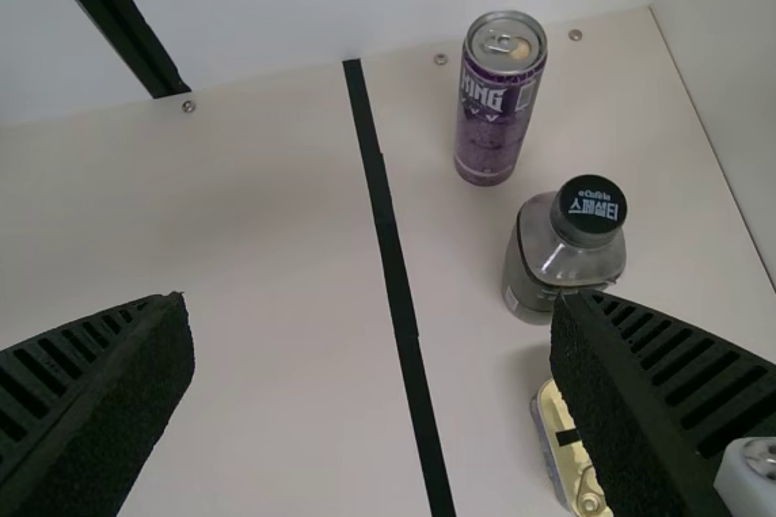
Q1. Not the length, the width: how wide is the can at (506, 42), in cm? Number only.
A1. 5.2

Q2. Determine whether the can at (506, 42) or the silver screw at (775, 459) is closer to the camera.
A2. silver screw

